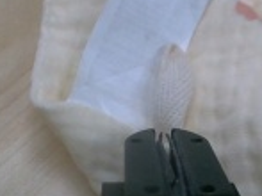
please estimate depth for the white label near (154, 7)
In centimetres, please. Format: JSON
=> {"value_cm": 13.8}
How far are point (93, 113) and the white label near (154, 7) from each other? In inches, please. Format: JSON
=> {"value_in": 2.0}
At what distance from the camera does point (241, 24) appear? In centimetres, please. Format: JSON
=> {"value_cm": 14.5}
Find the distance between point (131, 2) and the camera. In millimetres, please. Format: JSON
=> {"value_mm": 136}
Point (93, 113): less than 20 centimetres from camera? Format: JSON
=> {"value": true}
